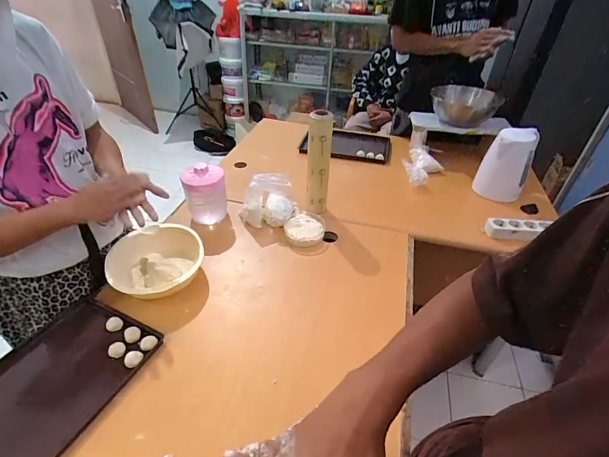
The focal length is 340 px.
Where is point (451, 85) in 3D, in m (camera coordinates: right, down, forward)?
(0.570, -0.554, 1.329)

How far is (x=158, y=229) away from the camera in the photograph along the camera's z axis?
904 mm

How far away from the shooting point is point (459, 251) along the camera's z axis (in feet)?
3.46

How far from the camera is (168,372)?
0.69m

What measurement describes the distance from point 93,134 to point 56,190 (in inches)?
7.64

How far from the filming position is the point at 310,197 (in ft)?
3.74

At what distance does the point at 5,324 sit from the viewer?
2.542 ft

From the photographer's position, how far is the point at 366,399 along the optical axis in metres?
0.32

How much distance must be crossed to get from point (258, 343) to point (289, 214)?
15.64 inches

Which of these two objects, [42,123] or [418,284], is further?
[418,284]

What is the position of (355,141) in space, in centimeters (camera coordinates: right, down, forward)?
(22.4, -38.5, 151.1)

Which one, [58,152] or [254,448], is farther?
[58,152]

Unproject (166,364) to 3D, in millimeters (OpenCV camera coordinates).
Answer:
(-280, 276, 692)

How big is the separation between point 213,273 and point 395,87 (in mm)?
2333

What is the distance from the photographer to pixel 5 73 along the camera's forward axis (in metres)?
0.63

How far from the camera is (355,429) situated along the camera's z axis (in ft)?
0.99

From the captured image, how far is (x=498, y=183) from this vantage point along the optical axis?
3.862ft

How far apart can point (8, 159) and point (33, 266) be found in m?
0.22

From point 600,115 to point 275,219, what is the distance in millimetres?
1974

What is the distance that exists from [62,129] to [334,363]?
0.81 meters

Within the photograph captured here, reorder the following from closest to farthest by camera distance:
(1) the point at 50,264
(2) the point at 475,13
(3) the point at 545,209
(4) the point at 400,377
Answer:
(4) the point at 400,377
(1) the point at 50,264
(3) the point at 545,209
(2) the point at 475,13

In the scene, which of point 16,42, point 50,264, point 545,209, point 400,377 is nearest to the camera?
point 400,377

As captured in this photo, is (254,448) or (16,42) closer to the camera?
(254,448)
